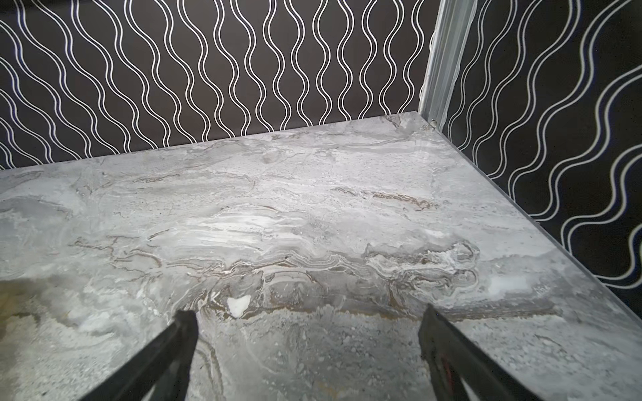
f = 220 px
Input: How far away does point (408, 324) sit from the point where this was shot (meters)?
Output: 0.174 m
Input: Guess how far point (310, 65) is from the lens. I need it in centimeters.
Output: 41.1 cm
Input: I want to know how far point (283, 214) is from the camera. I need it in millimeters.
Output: 276 mm
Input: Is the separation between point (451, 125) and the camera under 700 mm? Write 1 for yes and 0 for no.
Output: 1
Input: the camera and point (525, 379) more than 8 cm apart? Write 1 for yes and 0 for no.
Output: 1
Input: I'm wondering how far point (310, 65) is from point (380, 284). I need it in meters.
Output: 0.370 m
